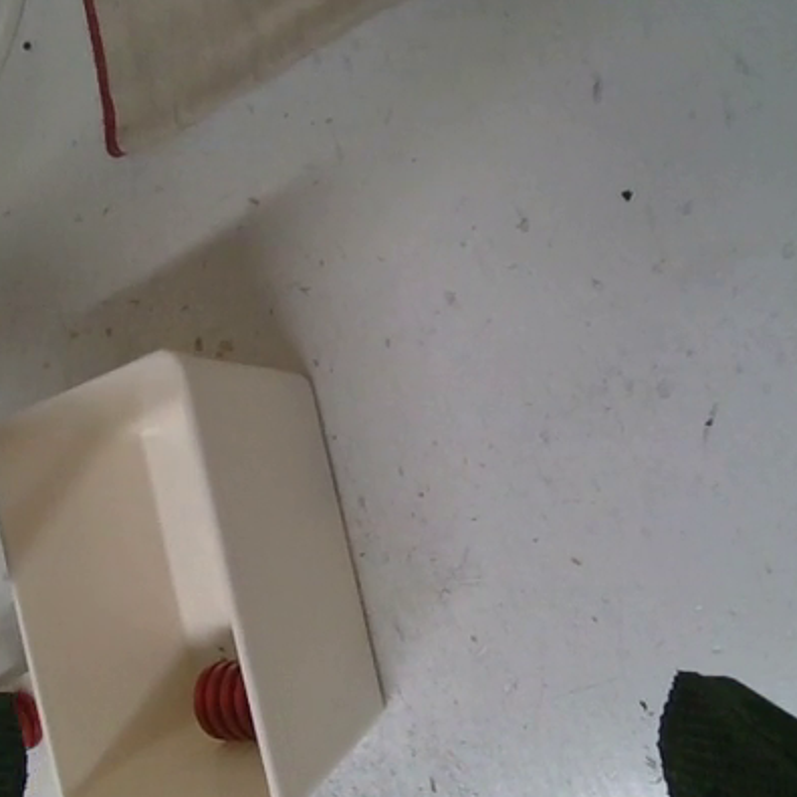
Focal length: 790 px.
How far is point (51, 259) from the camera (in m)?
0.36
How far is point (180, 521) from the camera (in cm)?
32.8
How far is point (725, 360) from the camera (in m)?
0.21
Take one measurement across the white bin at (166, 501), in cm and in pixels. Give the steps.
Physical size ≈ 12.1 cm
Opposite edges: (25, 638), (349, 564)
Apparent size = sqrt((349 - 25)^2 + (638 - 564)^2) = 332 px
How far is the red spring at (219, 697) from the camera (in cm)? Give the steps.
Physical size ≈ 2.7 cm
Opposite edges: (212, 667), (230, 740)
Apparent size = sqrt((230 - 212)^2 + (740 - 667)^2) = 75 px
Distance from the camera = focal length * physical size / apparent size = 790 * 2.7 / 75 = 28.4 cm
